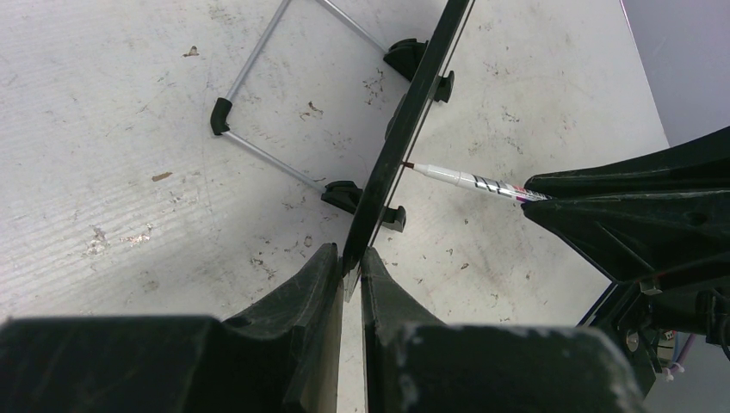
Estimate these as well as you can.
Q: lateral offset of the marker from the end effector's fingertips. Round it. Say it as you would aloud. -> Right seven centimetres.
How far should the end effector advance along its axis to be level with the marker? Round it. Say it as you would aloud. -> Eight centimetres.
